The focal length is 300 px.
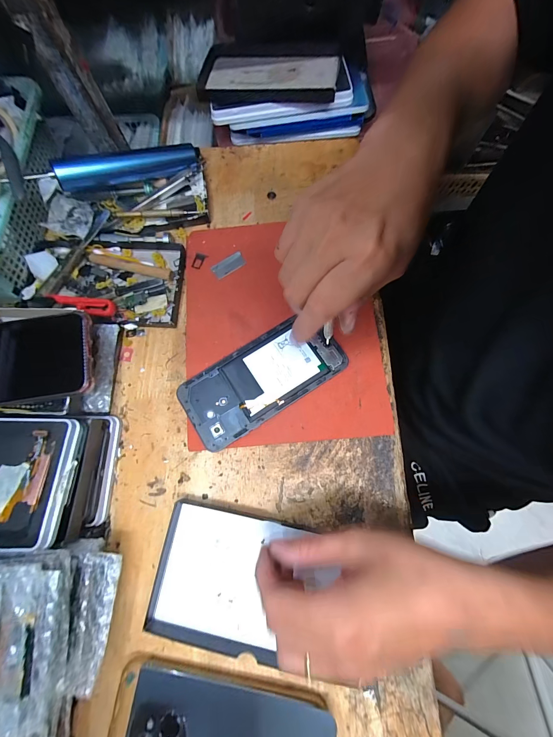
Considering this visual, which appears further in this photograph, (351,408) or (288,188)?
(288,188)

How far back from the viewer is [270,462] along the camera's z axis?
11.49 inches

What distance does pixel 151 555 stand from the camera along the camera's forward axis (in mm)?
273

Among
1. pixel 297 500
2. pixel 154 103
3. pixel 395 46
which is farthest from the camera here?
pixel 154 103

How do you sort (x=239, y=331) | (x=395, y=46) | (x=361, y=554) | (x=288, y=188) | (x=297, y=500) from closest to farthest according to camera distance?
(x=361, y=554)
(x=297, y=500)
(x=239, y=331)
(x=288, y=188)
(x=395, y=46)

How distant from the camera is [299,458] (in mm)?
291

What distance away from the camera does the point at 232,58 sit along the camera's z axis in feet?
1.29

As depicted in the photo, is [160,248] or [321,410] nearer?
[321,410]

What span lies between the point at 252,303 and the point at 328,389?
125 mm

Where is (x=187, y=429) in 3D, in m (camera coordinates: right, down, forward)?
(-0.090, 0.061, 0.302)

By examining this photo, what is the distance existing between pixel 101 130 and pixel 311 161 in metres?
0.24

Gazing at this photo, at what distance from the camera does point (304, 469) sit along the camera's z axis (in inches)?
11.37

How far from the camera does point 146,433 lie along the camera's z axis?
302 mm

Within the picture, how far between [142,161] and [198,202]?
0.07m

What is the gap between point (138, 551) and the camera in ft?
0.90

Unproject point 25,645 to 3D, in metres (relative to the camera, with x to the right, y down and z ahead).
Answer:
(-0.148, 0.163, 0.176)

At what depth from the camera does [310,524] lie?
276 millimetres

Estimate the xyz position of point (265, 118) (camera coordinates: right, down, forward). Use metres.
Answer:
(-0.014, -0.318, 0.379)

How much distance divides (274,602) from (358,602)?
0.169 feet

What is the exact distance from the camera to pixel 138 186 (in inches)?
14.01

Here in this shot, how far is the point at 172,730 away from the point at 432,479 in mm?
352

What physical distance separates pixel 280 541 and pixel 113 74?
78.5 centimetres

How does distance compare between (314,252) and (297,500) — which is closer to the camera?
(314,252)
